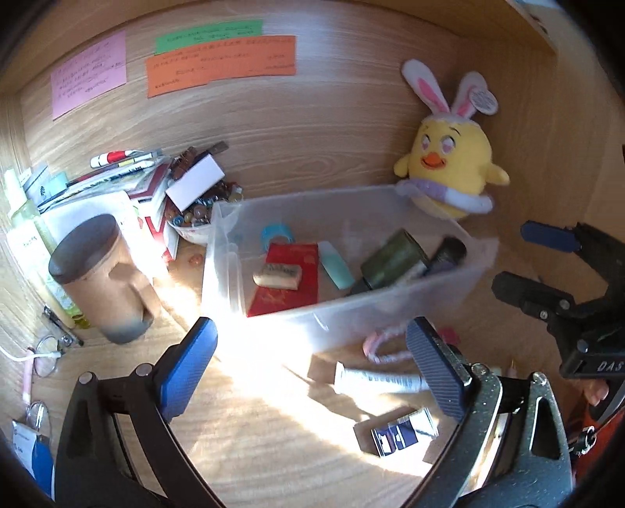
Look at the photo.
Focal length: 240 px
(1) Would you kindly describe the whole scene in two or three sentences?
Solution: Two black gripper fingers with blue pads reach in from the bottom of the view towards a cluttered, sunlit wooden surface. A clear bin in the middle holds several small objects, with a brown mug and a pile of books and pens to its left and a plush toy with bunny ears behind it on the right. Paper notes are stuck to the wooden wall at the back, and another black gripper-like device is visible at the right.
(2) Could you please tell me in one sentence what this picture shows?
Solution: It shows a wooden surface with assorted small household items on and around a translucent plastic bin, seen between the dark jaws of a gripper.
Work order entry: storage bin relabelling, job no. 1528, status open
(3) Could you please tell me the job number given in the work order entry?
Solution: Job no. 1528
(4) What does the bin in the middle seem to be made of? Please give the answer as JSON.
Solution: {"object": "bin", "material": "translucent plastic"}
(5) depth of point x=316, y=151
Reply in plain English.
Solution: Around 0.358 metres.
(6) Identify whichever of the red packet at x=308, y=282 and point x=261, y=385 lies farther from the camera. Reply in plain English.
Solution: The red packet at x=308, y=282 is further.
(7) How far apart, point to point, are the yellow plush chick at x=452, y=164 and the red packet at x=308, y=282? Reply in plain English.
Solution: 0.269 metres
